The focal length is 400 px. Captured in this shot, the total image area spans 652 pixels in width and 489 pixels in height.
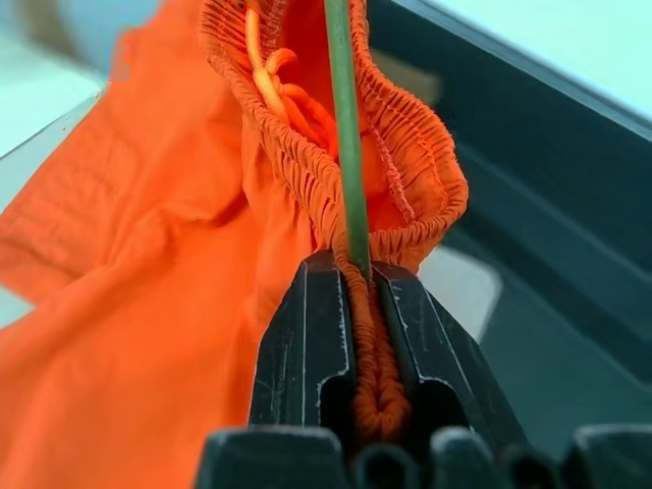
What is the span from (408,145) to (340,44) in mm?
48

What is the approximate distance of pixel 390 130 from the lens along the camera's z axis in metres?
0.123

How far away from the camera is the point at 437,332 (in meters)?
0.065

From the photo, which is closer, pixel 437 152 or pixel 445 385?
pixel 445 385

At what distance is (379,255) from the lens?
90mm

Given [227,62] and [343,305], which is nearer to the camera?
[343,305]

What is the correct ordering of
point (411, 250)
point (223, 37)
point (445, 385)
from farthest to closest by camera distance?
point (223, 37), point (411, 250), point (445, 385)

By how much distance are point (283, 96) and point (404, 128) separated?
0.131ft

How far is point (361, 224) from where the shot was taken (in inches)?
3.21

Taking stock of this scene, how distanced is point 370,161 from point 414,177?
0.047 feet

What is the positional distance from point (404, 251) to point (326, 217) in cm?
2.1

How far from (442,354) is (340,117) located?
1.96 inches

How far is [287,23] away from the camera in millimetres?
143

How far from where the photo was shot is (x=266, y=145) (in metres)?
0.123

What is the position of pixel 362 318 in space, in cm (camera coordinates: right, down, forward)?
(0.7, 1.3, 6.9)

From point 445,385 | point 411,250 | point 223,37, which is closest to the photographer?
point 445,385

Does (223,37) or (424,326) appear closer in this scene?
(424,326)

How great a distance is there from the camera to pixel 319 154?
10.2cm

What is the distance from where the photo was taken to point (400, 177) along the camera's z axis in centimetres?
12.2

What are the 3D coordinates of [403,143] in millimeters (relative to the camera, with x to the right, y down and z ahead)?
(25, -31, 122)

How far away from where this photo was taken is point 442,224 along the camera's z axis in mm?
101

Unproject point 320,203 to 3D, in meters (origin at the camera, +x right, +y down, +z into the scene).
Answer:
(0.000, -0.010, 0.100)
